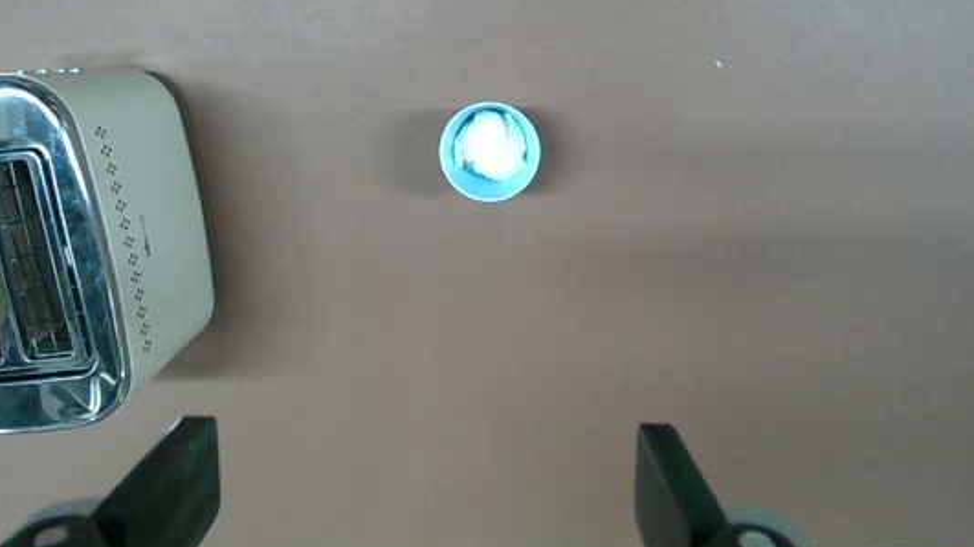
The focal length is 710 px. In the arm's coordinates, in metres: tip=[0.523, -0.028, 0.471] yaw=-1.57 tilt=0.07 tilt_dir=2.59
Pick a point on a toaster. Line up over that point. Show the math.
Toaster: pixel (55, 241)
Spot straight below the gripper: (481, 190)
Error right in the image ≈ -0.283 m
Error up in the image ≈ -0.011 m
Image right, in the arm's axes = (cos(yaw), sin(yaw)) = (cos(-1.57), sin(-1.57)) = (0.001, -1.000)
Image up, in the arm's axes = (-sin(yaw), cos(yaw)) = (1.000, 0.001)
Move = error right * image right + error up * image up = -0.283 * (0.001, -1.000) + (-0.011) * (1.000, 0.001) = (-0.011, 0.283) m
Goal = tip + move = (0.523, -0.028) + (-0.011, 0.283) = (0.512, 0.255) m
Distance to move = sqrt((-0.011)^2 + 0.283^2) = 0.283 m
Lined up before the move (within 0.02 m)? 0.283 >= 0.02, so no
